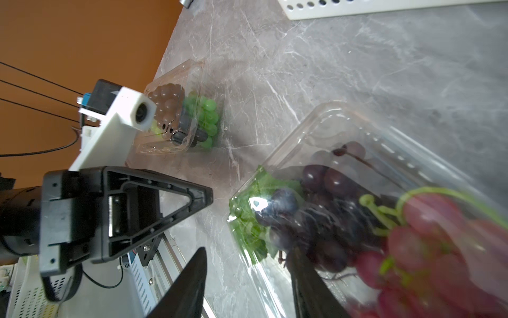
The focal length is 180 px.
Horizontally, relative to the container seen at (186, 95), is the white perforated plastic basket seen at (311, 10) left or right in the picture? -> right
In the camera image, is the white perforated plastic basket seen at (311, 10) up or down from the container seen at (186, 95)? -> up
Is a 10 cm forward movement of the gripper going to overshoot the container seen at (186, 95) with the fingertips? -> no
